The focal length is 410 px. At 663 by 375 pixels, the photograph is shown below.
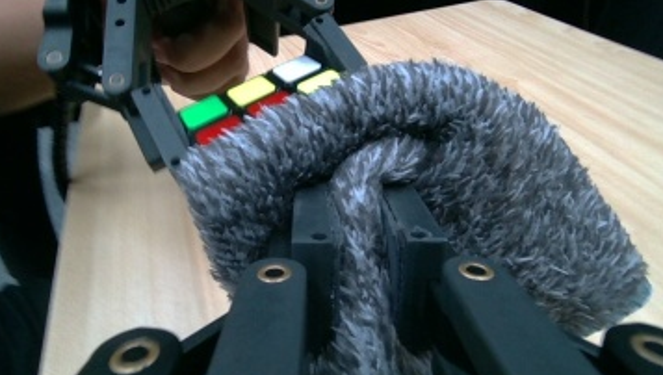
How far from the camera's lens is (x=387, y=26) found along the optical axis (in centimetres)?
54.2

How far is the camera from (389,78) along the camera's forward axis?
0.293ft

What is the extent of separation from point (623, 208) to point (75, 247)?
37.1 centimetres

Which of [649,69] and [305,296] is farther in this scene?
[649,69]

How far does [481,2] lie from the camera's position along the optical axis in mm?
600

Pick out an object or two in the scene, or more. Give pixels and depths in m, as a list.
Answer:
- cloth [481, 151]: 0.091 m

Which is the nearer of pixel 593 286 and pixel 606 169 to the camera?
pixel 593 286

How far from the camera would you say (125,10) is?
0.134 metres

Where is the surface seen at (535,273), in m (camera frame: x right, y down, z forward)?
(0.047, 0.020, 0.096)

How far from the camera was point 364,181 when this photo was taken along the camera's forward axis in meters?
0.088

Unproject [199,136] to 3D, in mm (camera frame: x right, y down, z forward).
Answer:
(-43, -17, 129)

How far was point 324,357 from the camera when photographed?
7.7 cm

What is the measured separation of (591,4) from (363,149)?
148.0 centimetres

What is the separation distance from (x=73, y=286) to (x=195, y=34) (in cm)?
17.2

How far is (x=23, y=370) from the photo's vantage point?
0.255 m

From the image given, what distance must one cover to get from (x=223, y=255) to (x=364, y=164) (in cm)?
3.7

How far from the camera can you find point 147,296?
0.772ft

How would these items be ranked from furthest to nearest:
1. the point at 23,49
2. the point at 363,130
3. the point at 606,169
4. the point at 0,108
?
the point at 606,169 > the point at 0,108 > the point at 23,49 > the point at 363,130
